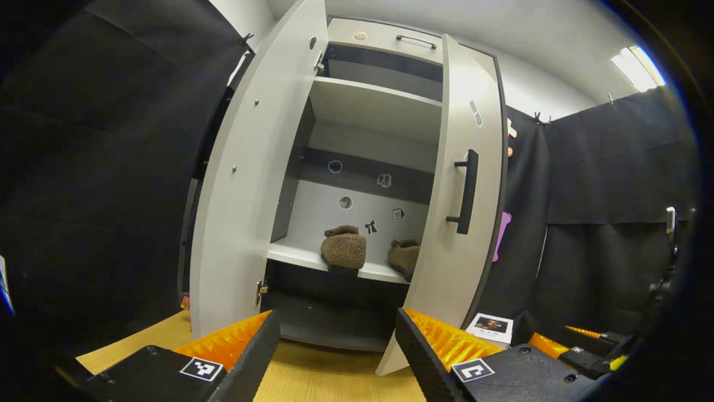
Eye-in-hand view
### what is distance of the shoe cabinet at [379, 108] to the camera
623 mm

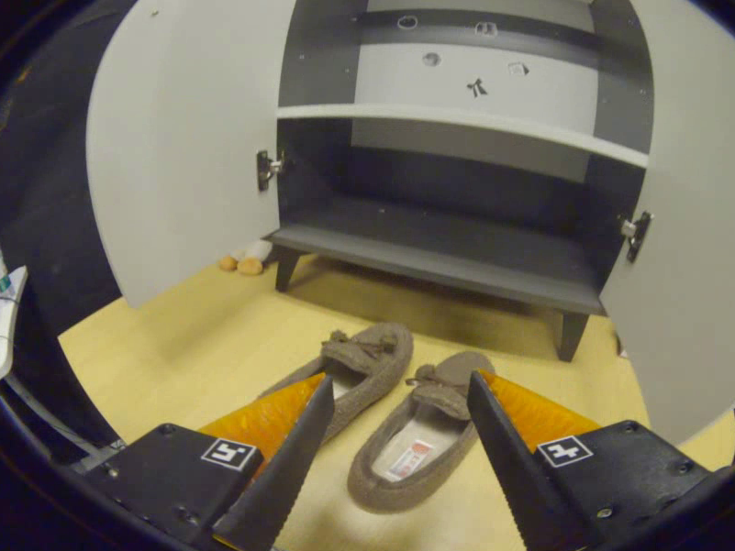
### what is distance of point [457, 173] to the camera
536 mm

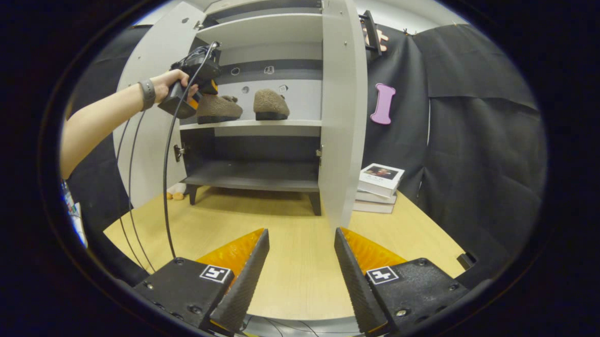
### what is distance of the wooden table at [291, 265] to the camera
313 mm

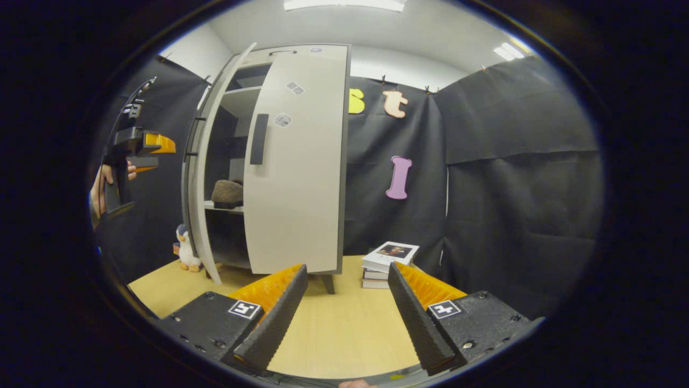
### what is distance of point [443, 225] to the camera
1032 mm

